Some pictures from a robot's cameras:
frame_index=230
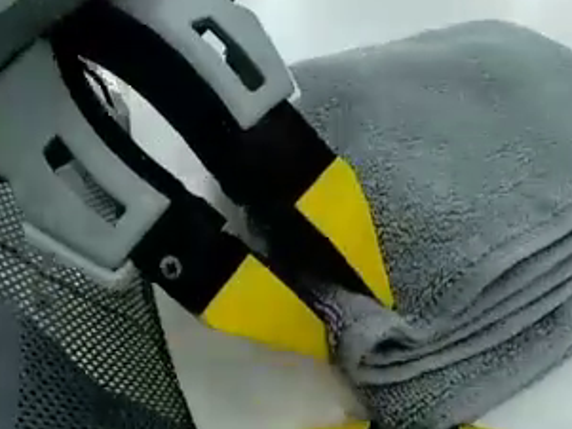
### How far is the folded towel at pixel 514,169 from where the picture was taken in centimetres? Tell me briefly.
It's about 12.5cm away.

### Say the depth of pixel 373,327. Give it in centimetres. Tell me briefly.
10.4cm.

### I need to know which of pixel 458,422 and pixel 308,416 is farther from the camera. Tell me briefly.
It's pixel 308,416.

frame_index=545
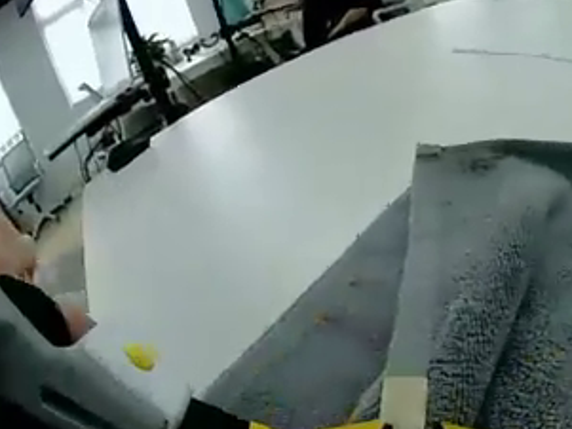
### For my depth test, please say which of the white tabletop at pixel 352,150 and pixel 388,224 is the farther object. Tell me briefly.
That's the white tabletop at pixel 352,150.

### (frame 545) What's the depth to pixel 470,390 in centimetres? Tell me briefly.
That's 10.4cm.

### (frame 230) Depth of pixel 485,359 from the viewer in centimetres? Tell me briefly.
It's about 10.6cm away.

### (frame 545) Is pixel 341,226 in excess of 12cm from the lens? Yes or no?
Yes

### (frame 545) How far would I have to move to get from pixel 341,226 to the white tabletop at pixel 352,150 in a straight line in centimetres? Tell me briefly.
That's roughly 11.2cm.

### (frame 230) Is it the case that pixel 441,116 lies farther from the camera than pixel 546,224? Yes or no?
Yes

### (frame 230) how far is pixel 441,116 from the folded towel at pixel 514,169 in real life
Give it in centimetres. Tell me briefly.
Roughly 4.1cm.

